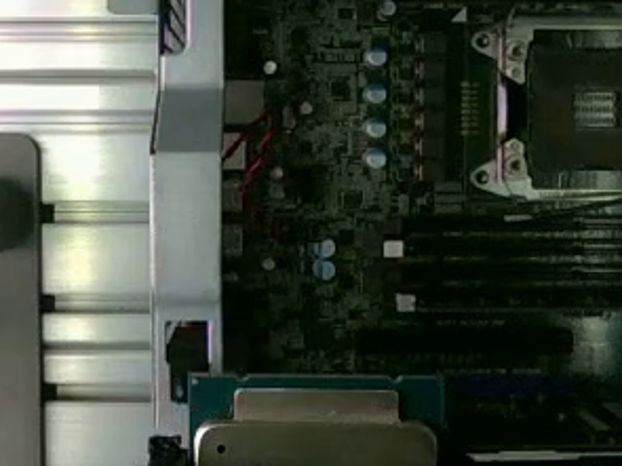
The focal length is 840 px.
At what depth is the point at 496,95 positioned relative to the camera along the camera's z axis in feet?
1.123

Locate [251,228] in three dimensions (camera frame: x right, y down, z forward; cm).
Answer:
(-2.4, -0.2, 33.8)

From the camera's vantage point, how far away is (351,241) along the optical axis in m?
0.348

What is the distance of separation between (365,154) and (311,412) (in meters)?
0.205

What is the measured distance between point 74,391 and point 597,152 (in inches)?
9.67

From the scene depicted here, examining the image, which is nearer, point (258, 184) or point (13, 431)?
point (258, 184)

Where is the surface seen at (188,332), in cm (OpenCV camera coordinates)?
(-2.9, 2.3, 19.7)

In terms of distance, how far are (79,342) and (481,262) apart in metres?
0.176

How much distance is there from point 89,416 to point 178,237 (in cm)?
20.2

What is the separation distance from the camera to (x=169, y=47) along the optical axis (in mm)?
205

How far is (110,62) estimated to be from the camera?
353mm

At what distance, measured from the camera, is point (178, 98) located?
0.203 metres

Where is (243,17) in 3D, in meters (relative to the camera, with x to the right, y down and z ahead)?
(-0.028, -0.088, 0.337)

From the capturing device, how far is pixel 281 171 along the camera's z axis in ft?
1.103

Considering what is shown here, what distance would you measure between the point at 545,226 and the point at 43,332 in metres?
0.219

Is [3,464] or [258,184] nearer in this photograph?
[258,184]

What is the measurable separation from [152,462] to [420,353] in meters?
0.223

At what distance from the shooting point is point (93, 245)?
14.18 inches

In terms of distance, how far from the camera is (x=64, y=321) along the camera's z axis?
362mm

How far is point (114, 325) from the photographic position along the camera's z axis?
36.4cm
